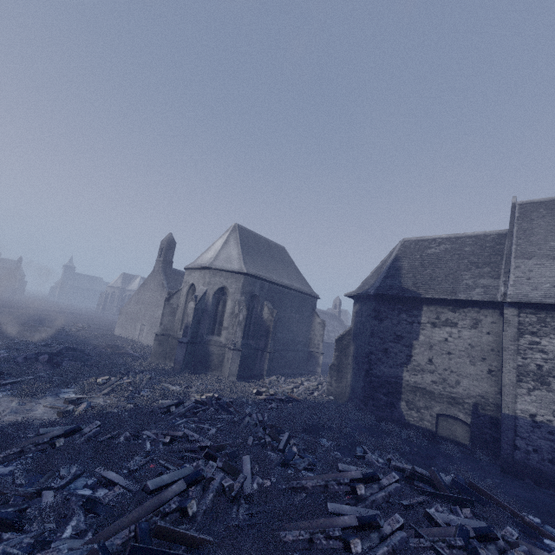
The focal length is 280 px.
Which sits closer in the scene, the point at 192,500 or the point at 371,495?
the point at 192,500

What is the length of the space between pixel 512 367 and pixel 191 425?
526 inches

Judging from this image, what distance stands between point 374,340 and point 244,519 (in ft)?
40.0

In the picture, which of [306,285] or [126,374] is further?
[306,285]

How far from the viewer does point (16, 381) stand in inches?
471

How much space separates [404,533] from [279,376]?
15205 mm

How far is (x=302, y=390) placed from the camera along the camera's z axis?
18.1m

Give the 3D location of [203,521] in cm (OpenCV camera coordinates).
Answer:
(-146, 482, 548)

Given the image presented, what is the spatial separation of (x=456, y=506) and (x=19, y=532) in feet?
31.1

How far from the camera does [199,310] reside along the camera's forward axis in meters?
19.2

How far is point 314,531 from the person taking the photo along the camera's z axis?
5.42 meters

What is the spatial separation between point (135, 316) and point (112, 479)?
29638 millimetres

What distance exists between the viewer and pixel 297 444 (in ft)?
33.4

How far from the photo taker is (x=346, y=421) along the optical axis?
1401 centimetres

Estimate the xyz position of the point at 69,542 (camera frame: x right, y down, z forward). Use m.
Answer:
(-3.50, 4.46, 4.68)

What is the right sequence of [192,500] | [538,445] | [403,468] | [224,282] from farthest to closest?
[224,282]
[538,445]
[403,468]
[192,500]

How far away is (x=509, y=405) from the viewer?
37.5 feet

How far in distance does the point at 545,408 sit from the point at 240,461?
1177 cm

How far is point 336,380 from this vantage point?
19.0 meters

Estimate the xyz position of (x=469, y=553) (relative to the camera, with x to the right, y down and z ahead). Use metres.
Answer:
(3.73, 5.37, 5.39)

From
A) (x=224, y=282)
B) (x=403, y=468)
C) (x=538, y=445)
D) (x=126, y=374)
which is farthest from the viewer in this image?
(x=224, y=282)

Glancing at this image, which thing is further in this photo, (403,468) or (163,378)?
(163,378)

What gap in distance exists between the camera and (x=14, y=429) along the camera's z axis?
303 inches
